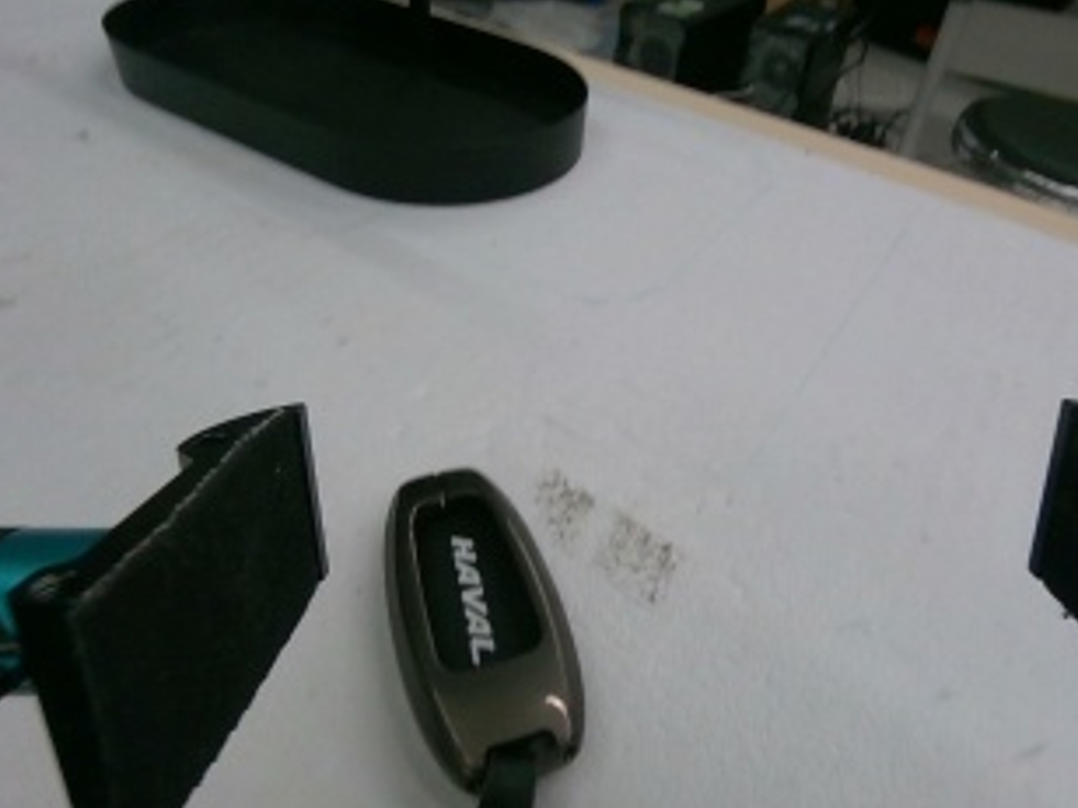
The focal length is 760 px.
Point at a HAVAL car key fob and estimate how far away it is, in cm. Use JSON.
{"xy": [484, 645], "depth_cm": 17.9}
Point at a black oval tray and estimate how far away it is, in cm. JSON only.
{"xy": [400, 103], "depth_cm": 43.6}
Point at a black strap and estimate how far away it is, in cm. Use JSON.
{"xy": [509, 778], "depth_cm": 15.7}
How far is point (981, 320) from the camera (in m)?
0.322
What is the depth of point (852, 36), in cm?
183.4
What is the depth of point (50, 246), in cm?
30.9
